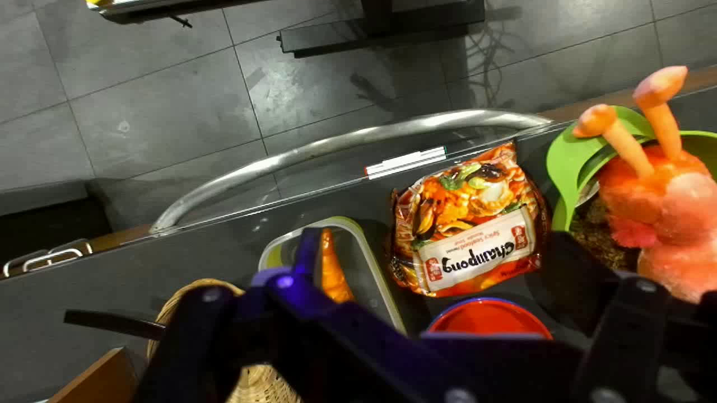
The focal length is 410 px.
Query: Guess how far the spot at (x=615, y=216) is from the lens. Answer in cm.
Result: Somewhere near 37.7 centimeters.
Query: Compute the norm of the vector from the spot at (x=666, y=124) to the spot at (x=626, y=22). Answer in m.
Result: My estimate is 1.151 meters.
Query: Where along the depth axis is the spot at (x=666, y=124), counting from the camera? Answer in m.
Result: Estimated at 0.326 meters.
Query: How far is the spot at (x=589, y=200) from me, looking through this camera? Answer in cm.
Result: Close to 41.1 centimeters.
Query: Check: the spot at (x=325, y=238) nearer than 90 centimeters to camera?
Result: yes
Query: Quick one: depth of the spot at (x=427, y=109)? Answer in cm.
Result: Somewhere near 130.0 centimeters.
